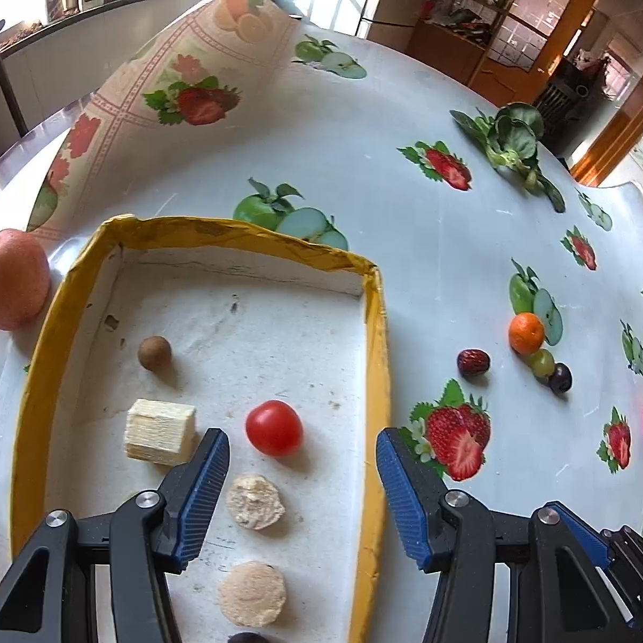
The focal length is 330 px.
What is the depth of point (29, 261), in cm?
16.0
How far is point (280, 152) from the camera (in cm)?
24.7
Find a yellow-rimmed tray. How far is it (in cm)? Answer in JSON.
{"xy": [374, 373], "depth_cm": 18.8}
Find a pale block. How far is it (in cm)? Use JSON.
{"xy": [159, 433], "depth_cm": 14.9}
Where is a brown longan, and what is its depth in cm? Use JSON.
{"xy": [155, 353], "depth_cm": 17.4}
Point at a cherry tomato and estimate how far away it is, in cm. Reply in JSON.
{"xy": [274, 428], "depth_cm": 16.7}
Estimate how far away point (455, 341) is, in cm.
23.8
